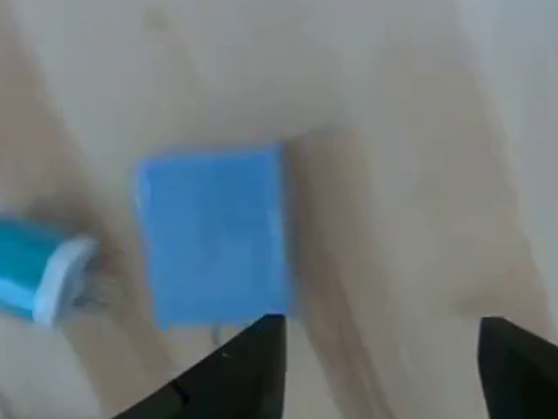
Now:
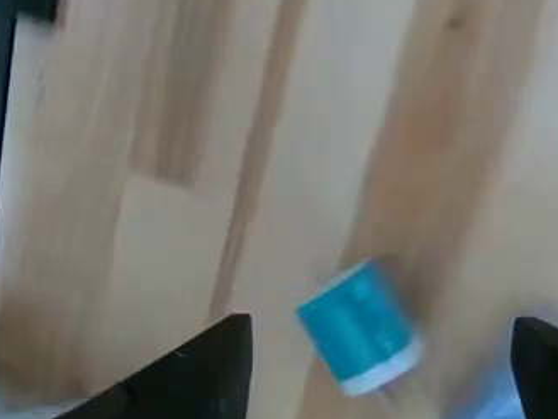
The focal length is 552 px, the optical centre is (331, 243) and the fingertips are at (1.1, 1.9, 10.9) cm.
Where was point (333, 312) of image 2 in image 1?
out of view
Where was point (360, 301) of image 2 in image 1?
out of view
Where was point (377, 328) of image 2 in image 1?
[11, 259]
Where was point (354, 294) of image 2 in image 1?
out of view
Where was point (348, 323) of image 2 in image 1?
out of view
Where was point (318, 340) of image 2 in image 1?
out of view
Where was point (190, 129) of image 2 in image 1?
out of view
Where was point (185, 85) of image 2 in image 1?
out of view
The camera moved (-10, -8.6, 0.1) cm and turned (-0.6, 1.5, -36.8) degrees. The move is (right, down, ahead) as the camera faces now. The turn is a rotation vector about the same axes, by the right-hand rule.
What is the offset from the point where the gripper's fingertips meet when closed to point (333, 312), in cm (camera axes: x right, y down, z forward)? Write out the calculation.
In image 1: out of view, so can't triangulate
Depth by eye ≈ 17.0 cm
Right of the camera = (x - centre x) × depth / focal length = (333 - 331) × 17.0 / 552 = 0.1 cm
Down from the camera = (y - centre y) × depth / focal length = (312 - 243) × 17.0 / 552 = 2.1 cm
From the fingertips = (right, down, depth) - fingertips = (0.1, 2.1, 17.0) - (1.1, 1.9, 10.9) = (-1.0, 0.2, 6.1) cm
If I closed now, would that point be between the fingertips? no
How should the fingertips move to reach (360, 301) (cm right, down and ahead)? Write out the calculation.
In image 1: out of view, so can't triangulate
Depth by eye ≈ 16.9 cm
Right of the camera = (x - centre x) × depth / focal length = (360 - 331) × 16.9 / 552 = 0.9 cm
Down from the camera = (y - centre y) × depth / focal length = (301 - 243) × 16.9 / 552 = 1.8 cm
From the fingertips = (right, down, depth) - fingertips = (0.9, 1.8, 16.9) - (1.1, 1.9, 10.9) = (-0.2, -0.1, 6.0) cm
If I closed now, would that point be between the fingertips? no
